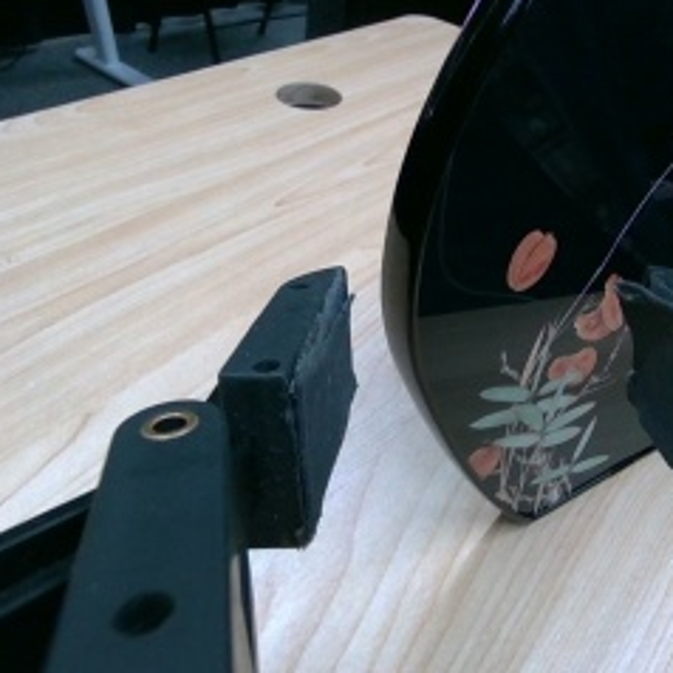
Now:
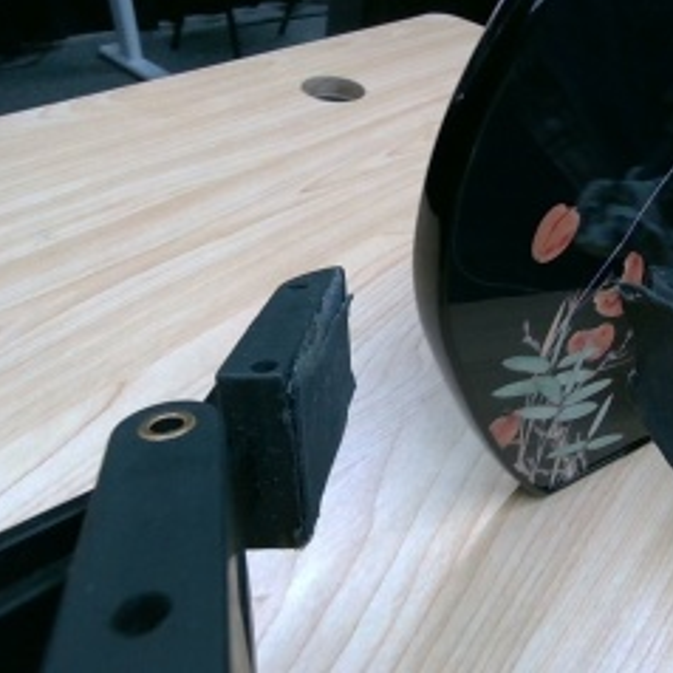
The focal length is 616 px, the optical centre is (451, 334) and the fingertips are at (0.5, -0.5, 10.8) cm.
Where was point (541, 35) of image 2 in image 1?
[521, 35]
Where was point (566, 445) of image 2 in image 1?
[550, 471]
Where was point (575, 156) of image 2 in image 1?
[560, 157]
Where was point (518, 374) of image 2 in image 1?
[497, 405]
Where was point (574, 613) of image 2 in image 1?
[560, 647]
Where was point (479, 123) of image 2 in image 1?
[456, 129]
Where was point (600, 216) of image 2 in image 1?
[579, 238]
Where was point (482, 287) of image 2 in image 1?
[467, 296]
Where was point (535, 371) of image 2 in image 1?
[515, 401]
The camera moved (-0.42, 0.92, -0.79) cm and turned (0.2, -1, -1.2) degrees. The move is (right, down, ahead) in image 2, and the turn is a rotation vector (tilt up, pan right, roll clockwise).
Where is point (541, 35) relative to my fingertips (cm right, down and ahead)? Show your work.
Match in image 1: (521, 35)
Lens distortion: small
Corrected for the turn = (521, 35) rotated by (-0.2, 1, 1.2) degrees = (538, 39)
Parallax in y = 39 − 35 = 4 px, too small to triangulate
Depth ≈ 13.1 cm
Right of the camera = (x − centre x) × depth / focal length = (541 − 451) × 13.1 / 616 = 1.9 cm
Down from the camera = (y − centre y) × depth / focal length = (35 − 334) × 13.1 / 616 = -6.4 cm
From the fingertips = (right, down, depth) − fingertips = (1.9, -6.4, 13.1) − (0.5, -0.5, 10.8) = (1.4, -5.9, 2.3) cm
If I closed now, would that point be between the fingertips? no
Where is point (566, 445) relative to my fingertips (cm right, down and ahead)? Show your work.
Match in image 1: (550, 471)
Lens distortion: small
Corrected for the turn = (550, 471) rotated by (-0.2, 1, 1.2) degrees = (558, 476)
Parallax in y = 476 − 445 = 31 px
Pixels from centre = 476 − 334 = 142 px
Depth = (focal length × move down − pixels from centre × move ahead) / parallax = (616 × 0.92 − 142 × (-0.79)) / 31 = (566.72 − (-112.18)) / 31 = 678.9 / 31 = 21.9 cm
Right of the camera = (x − centre x) × depth / focal length = (566 − 451) × 21.9 / 616 = 4.1 cm
Down from the camera = (y − centre y) × depth / focal length = (445 − 334) × 21.9 / 616 = 3.9 cm
From the fingertips = (right, down, depth) − fingertips = (4.1, 3.9, 21.9) − (0.5, -0.5, 10.8) = (3.6, 4.4, 11.1) cm
If I closed now, would that point be between the fingertips? no
